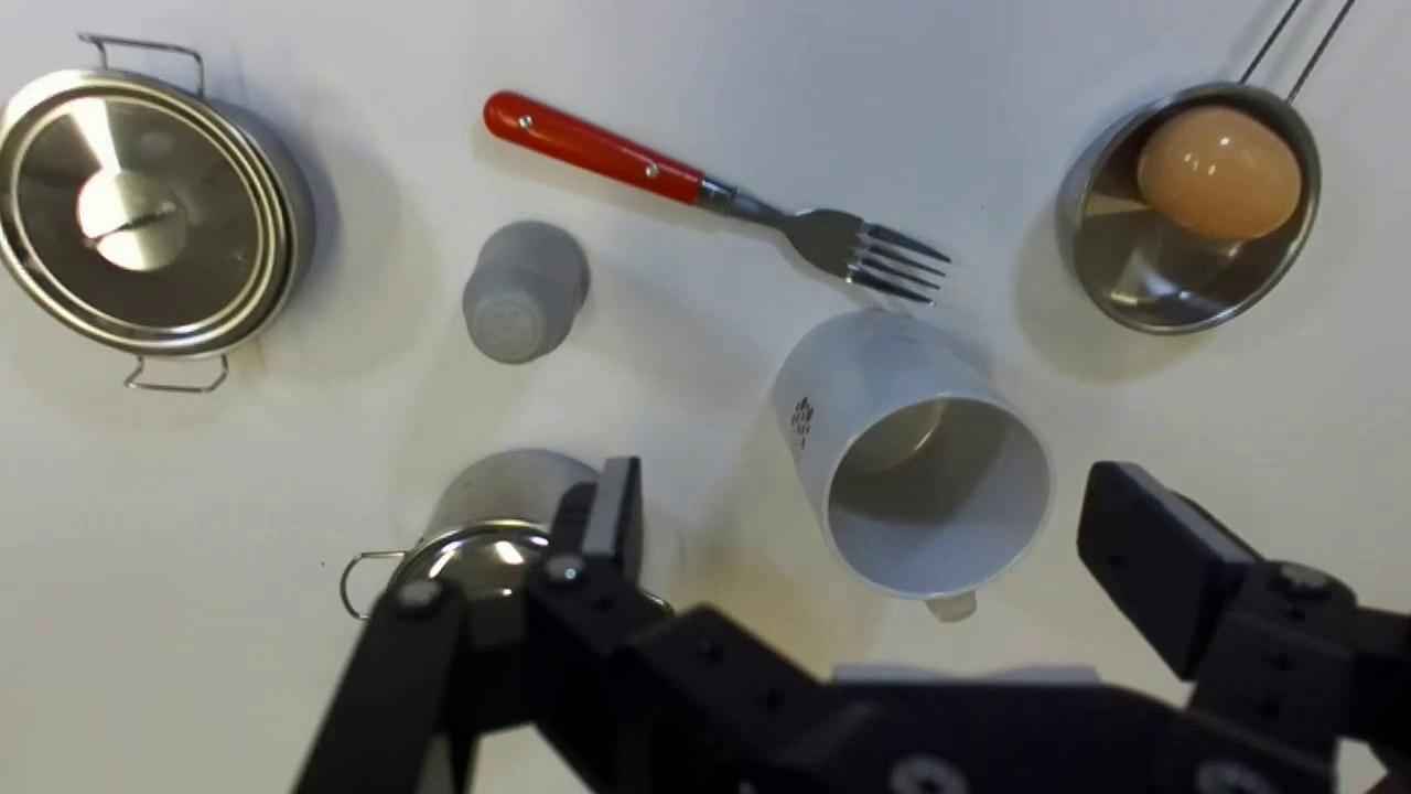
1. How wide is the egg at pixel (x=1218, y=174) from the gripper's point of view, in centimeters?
5.9 cm
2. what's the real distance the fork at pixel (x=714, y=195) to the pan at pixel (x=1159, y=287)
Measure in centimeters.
18.8 cm
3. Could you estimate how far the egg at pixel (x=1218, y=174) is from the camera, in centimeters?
29.3 cm
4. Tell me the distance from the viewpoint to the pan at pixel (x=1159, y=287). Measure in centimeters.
33.5 cm
